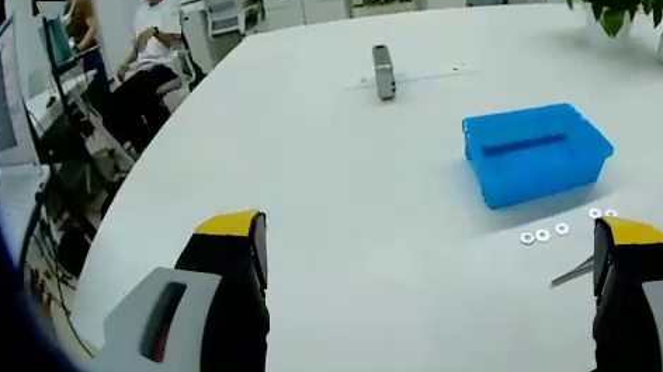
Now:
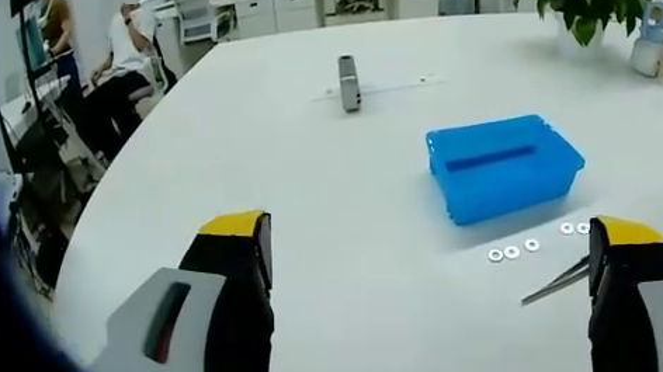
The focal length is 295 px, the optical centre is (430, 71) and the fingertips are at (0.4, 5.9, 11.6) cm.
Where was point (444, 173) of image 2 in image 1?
[480, 158]
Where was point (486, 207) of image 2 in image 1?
[519, 191]
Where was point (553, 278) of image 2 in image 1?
[582, 261]
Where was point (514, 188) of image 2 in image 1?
[547, 173]
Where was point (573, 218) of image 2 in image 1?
[601, 204]
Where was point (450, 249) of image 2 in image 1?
[482, 232]
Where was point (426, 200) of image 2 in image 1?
[460, 186]
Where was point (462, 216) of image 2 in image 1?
[496, 200]
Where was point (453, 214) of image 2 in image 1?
[486, 198]
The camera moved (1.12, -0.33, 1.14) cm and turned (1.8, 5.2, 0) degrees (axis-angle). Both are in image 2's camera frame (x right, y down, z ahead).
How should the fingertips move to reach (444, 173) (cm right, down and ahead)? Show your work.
In image 1: (480, 158)
Lens distortion: small
Without the rotation = (480, 158) rotated by (-1.8, -5.2, 0) degrees = (453, 167)
Disparity in x = 453 - 444 = 9 px, too small to triangulate
Estimated depth ≈ 29.9 cm
Right of the camera ≈ 1.5 cm
Down from the camera ≈ 10.8 cm
Offset = (right, down, depth) - fingertips = (1.5, 10.8, 29.9) - (0.4, 5.9, 11.6) = (1.1, 4.9, 18.3) cm
Between the fingers? no
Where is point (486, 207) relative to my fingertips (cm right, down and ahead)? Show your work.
In image 1: (519, 191)
Lens distortion: too large to triangulate
Estimated depth ≈ 28.8 cm
Right of the camera ≈ 6.0 cm
Down from the camera ≈ 14.5 cm
Offset = (right, down, depth) - fingertips = (6.0, 14.5, 28.8) - (0.4, 5.9, 11.6) = (5.6, 8.6, 17.2) cm
Between the fingers? no
